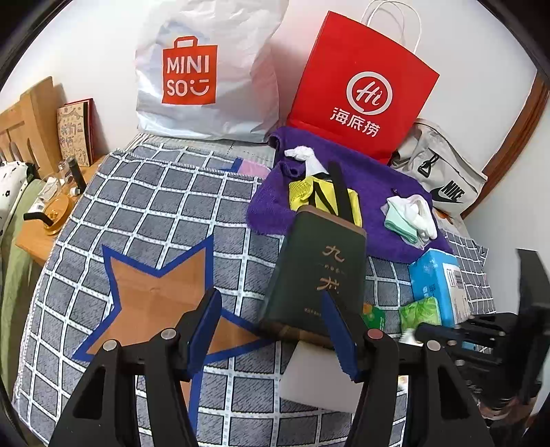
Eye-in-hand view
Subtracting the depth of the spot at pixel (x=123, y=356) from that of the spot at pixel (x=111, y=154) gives 6.7 inches.
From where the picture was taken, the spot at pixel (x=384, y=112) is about 11.4 inches away.
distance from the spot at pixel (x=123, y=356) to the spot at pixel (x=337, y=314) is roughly 3.8 inches
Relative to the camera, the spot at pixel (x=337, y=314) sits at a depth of 3.6 inches.
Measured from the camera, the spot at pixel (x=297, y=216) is 7.8 inches away.
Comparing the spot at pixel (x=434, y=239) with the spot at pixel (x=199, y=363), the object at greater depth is the spot at pixel (x=434, y=239).
